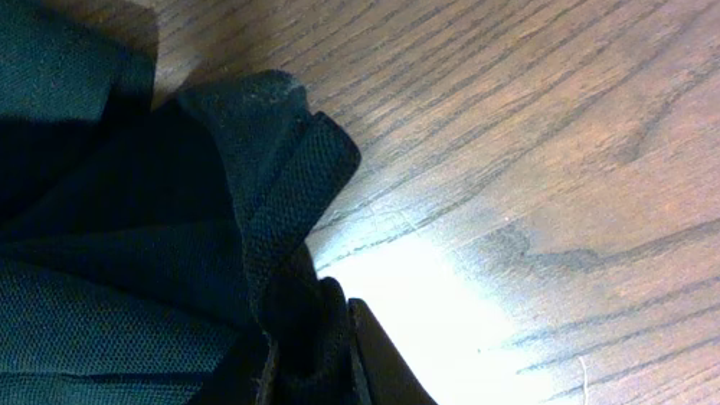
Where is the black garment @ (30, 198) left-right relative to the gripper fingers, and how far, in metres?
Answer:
Approximately 0.094 metres left.
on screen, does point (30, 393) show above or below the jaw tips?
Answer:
In the image, point (30, 393) is below the jaw tips.
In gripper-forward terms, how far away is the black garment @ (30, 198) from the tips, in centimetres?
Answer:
The black garment @ (30, 198): 6.4 centimetres.
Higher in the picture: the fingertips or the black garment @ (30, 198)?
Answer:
The black garment @ (30, 198) is higher in the picture.
